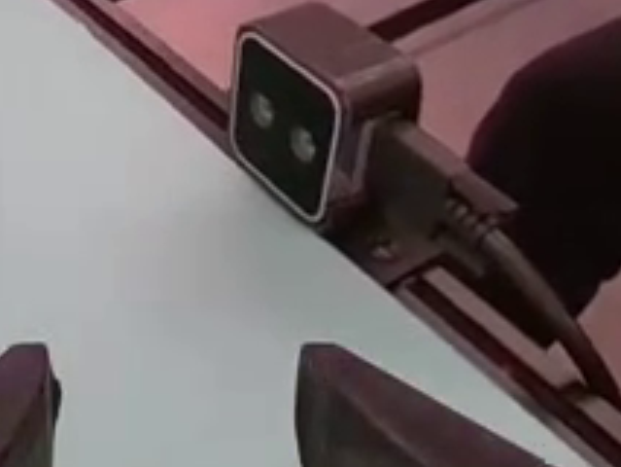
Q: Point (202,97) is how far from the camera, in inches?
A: 13.2 inches
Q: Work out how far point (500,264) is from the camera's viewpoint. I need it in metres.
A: 0.248 metres
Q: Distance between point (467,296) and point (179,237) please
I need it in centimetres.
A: 8.2 centimetres
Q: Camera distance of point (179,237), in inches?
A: 11.0 inches
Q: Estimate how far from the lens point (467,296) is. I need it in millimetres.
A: 266 millimetres
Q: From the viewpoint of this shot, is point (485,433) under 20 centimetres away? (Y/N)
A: Y
